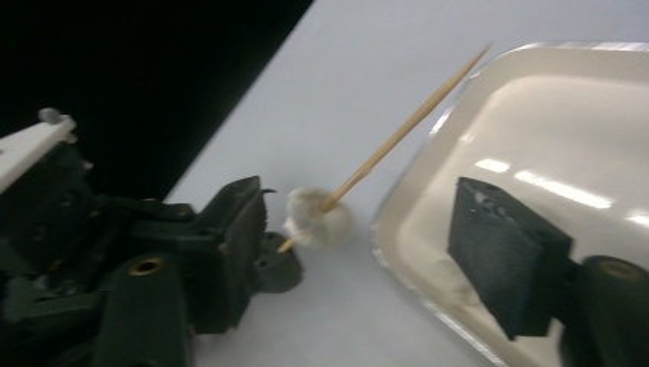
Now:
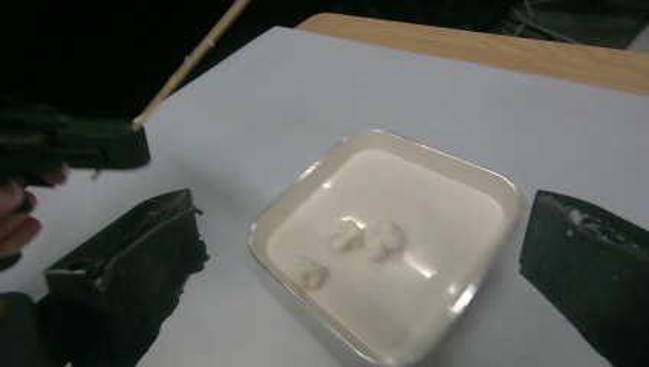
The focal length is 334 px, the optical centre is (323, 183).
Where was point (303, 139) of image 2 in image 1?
[414, 89]
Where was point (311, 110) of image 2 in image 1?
[416, 47]
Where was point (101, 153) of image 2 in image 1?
moved
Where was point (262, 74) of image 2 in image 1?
[345, 21]
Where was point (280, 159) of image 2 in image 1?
[390, 123]
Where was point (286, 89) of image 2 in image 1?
[378, 29]
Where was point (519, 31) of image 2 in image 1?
out of view
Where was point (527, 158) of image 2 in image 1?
out of view
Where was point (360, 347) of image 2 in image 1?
out of view
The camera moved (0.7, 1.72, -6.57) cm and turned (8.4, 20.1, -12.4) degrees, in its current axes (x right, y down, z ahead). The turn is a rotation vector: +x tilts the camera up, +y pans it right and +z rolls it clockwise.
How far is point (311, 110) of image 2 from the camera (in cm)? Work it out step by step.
Match in image 1: (416, 47)
Lens distortion: small
With the camera's turn undone = (416, 47) rotated by (-8.4, -20.1, 12.4) degrees = (315, 115)
Shift in y = 115 − 110 = 5 px, too small to triangulate
Estimated depth ≈ 36.7 cm
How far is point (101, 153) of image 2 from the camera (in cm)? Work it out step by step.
Match in image 1: it moved, so can't triangulate
Estimated depth ≈ 17.6 cm
